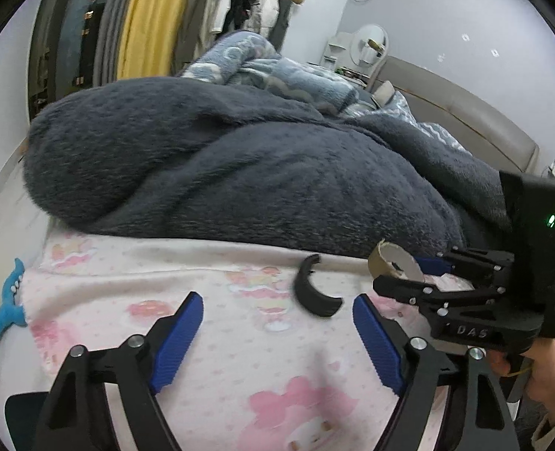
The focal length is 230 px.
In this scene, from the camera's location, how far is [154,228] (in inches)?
5.91

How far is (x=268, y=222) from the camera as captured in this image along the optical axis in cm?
17.2

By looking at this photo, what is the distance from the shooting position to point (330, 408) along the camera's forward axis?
0.324 feet

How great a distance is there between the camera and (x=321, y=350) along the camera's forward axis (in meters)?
0.132

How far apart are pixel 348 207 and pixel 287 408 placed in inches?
6.23

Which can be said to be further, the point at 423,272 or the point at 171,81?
the point at 423,272

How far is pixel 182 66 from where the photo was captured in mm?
1260

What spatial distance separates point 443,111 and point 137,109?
1.880 meters

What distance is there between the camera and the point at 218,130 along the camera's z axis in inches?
7.02

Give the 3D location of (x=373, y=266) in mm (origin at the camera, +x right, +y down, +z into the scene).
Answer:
(81, 34, 178)

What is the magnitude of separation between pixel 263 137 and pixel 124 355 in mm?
187

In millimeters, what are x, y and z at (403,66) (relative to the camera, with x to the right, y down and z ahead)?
(1088, -1400, 1404)

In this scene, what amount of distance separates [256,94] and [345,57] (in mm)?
2329

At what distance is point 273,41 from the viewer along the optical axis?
1434mm

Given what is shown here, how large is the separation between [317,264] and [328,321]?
0.175 feet

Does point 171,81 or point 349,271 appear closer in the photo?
point 171,81

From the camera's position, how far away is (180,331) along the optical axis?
85mm

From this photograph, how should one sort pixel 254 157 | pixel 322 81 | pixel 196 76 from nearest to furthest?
pixel 254 157
pixel 196 76
pixel 322 81

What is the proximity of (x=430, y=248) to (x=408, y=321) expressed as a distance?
9.6cm

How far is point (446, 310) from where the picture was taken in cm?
10.4

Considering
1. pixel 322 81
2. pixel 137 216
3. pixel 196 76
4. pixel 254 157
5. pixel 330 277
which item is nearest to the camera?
pixel 137 216

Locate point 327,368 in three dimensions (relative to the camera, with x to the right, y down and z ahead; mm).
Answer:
(32, 90, 121)

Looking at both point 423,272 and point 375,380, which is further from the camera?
point 423,272
